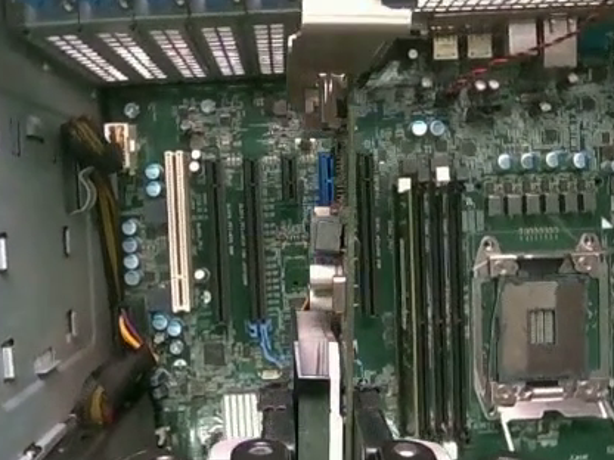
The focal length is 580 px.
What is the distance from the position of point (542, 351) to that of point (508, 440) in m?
0.05

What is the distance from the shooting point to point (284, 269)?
0.32m

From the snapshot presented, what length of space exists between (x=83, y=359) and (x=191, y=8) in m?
0.17

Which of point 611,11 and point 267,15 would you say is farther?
point 611,11

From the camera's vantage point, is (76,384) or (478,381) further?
(478,381)

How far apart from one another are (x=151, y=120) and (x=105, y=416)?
158mm

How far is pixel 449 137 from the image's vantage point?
0.33 meters

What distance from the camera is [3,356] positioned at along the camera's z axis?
20.0 cm

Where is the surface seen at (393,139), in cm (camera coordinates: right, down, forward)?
(4.8, -5.0, 32.4)

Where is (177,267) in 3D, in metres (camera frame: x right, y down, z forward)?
(-0.069, 0.020, 0.308)

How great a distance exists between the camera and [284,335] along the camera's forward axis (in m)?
0.32

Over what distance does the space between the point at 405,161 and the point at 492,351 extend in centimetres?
11.7

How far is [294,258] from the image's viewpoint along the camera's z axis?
0.32m

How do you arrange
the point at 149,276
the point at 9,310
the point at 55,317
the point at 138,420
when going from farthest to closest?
the point at 149,276 > the point at 138,420 > the point at 55,317 > the point at 9,310

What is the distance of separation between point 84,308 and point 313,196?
0.13 metres

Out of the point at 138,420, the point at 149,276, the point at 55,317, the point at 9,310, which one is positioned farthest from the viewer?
the point at 149,276

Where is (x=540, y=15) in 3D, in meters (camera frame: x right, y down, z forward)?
(0.116, -0.107, 0.292)

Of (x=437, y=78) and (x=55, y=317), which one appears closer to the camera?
(x=55, y=317)

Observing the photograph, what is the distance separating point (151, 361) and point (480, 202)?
0.20 meters

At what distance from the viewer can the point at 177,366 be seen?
323 mm

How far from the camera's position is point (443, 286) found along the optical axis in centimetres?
32.6

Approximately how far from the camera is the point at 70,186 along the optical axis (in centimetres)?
27.2

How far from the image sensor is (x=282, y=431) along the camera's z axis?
0.12 metres
